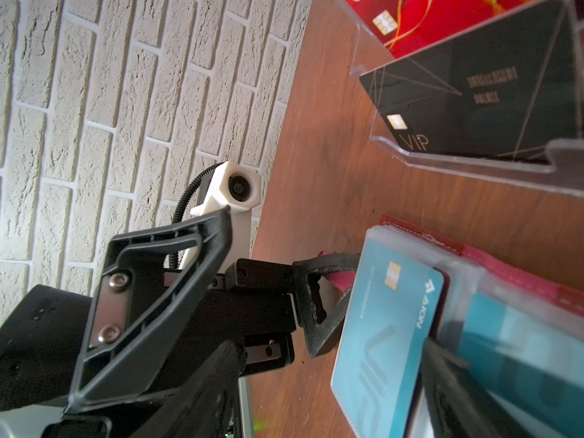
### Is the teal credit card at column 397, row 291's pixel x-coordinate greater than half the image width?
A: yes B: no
A

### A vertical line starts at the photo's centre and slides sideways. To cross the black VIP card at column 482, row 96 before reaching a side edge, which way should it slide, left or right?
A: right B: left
A

